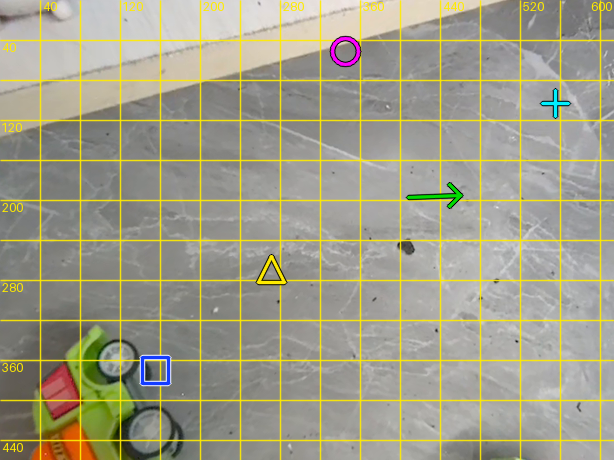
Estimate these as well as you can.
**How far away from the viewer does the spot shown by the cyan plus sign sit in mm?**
Around 280 mm.

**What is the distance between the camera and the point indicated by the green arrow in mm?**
Around 251 mm.

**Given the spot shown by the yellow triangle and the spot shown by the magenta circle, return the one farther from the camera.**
The spot shown by the magenta circle.

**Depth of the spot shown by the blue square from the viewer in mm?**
Around 207 mm.

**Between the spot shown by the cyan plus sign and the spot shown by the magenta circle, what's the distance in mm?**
Around 108 mm.

